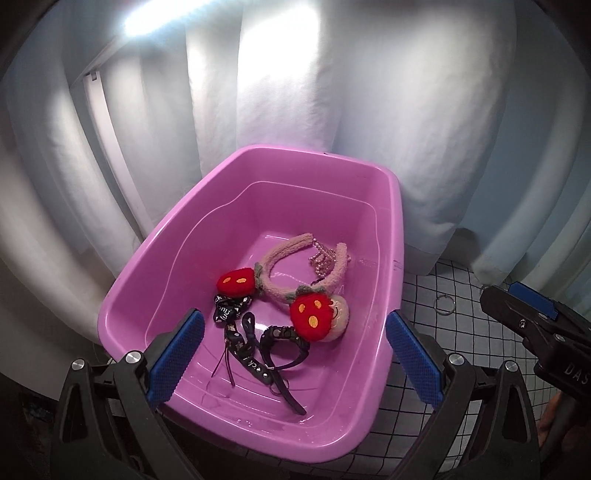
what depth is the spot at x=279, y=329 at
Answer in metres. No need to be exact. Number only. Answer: 0.28
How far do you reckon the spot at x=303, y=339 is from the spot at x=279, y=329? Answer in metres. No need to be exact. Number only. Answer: 0.03
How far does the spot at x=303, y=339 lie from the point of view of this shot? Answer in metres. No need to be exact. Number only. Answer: 0.28
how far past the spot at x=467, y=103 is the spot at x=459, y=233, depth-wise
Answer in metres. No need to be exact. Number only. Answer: 0.22
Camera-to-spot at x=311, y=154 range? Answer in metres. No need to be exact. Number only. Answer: 0.32
